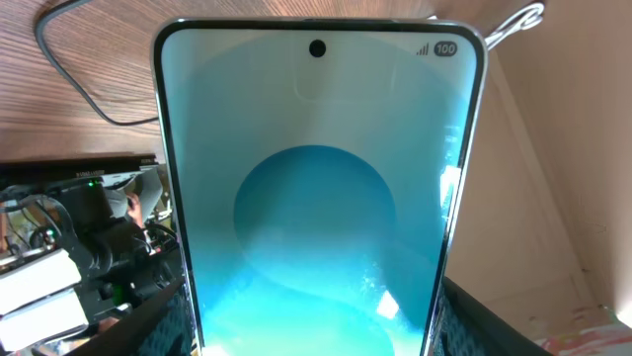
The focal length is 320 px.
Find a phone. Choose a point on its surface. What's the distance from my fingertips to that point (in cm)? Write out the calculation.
Where the fingertips would meet: pixel (313, 292), depth ≈ 9.5 cm
Phone: pixel (317, 109), depth ≈ 7.0 cm
Ahead = object depth - fingertip depth = 7.0 - 9.5 = -2.5 cm
Right of the fingertips ≈ 0.1 cm
Down from the fingertips ≈ -4.9 cm
Straight-line distance = sqrt(ahead^2 + right^2 + down^2) = sqrt((-2.5)^2 + 0.1^2 + (-4.9)^2) = 5.5 cm
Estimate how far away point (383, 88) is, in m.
0.068
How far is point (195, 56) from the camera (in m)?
0.067
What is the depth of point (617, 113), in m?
0.497
